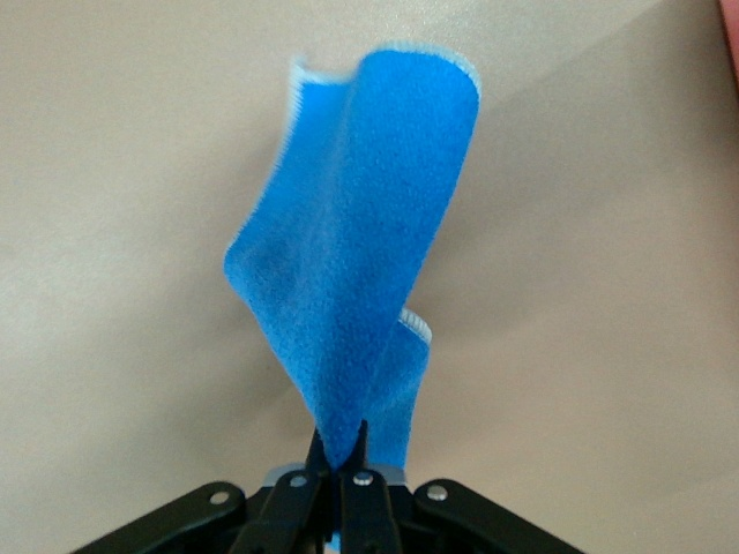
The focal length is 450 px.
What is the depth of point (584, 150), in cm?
25.6
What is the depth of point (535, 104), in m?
0.247
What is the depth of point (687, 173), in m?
0.261
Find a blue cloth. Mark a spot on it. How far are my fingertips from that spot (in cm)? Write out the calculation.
Where the fingertips would meet: at (342, 441), depth ≈ 16.4 cm
Blue cloth: at (325, 260), depth ≈ 13.0 cm
Forward = object depth − fingertip depth = 13.0 − 16.4 = -3.4 cm
Right of the fingertips ≈ -0.3 cm
Down from the fingertips ≈ -6.5 cm
Total distance = √(forward² + right² + down²) = √((-3.4)² + (-0.3)² + (-6.5)²) = 7.3 cm
